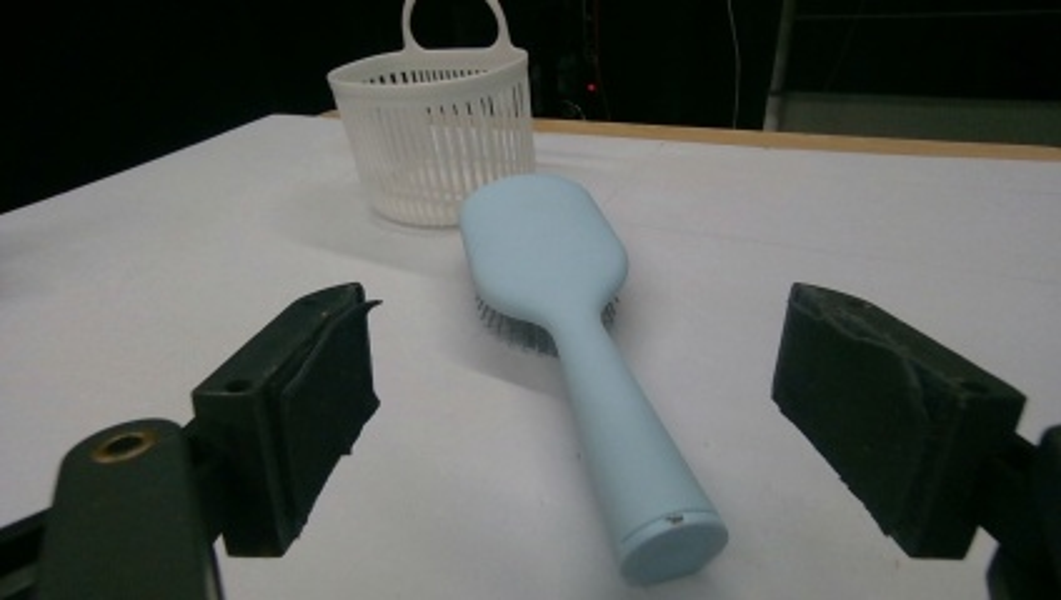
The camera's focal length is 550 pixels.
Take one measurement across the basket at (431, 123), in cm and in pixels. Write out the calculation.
Physical size ≈ 12.3 cm
Edge pixels: (348, 140), (528, 80)
Apparent size = sqrt((528 - 348)^2 + (140 - 80)^2) = 190 px
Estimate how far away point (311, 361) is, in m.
0.074
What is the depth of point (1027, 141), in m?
1.274
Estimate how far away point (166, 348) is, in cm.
27.8
